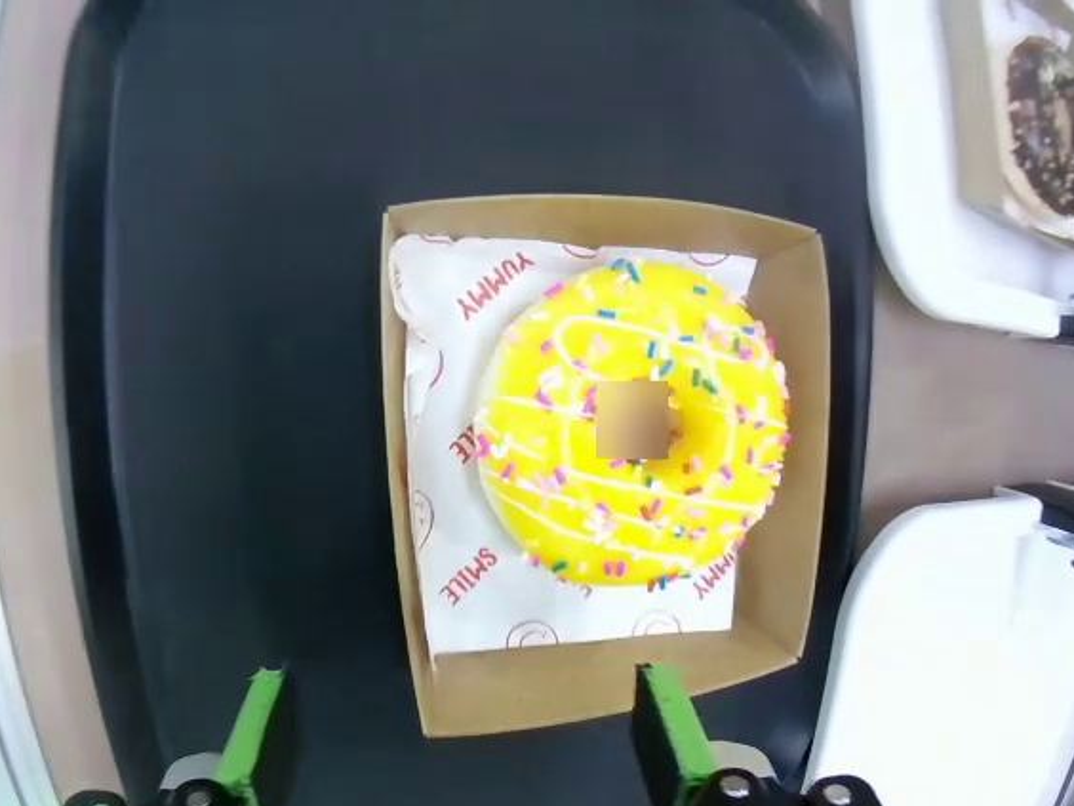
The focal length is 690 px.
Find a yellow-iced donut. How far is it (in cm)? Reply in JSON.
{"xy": [663, 505], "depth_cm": 18.1}
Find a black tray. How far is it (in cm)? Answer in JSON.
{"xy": [225, 382], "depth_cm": 18.8}
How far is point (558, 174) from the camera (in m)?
0.201
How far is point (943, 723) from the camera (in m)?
0.296
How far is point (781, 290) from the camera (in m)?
0.202
